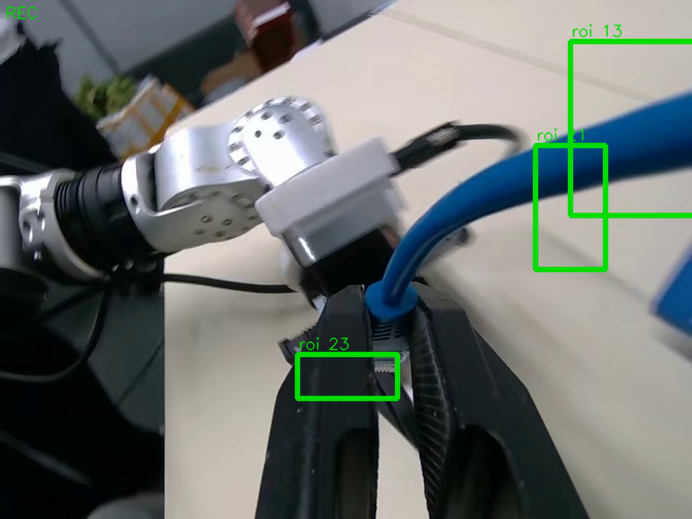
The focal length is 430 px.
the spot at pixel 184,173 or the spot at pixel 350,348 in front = The spot at pixel 350,348.
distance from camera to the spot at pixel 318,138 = 21.6 cm.
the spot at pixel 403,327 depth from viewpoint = 8.7 cm.
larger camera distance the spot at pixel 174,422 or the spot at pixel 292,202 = The spot at pixel 174,422.
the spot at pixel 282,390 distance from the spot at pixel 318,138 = 17.1 cm.
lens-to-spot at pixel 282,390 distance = 6.6 cm.
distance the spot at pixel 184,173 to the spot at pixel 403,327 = 17.3 cm.
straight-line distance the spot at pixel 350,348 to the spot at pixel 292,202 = 9.3 cm.
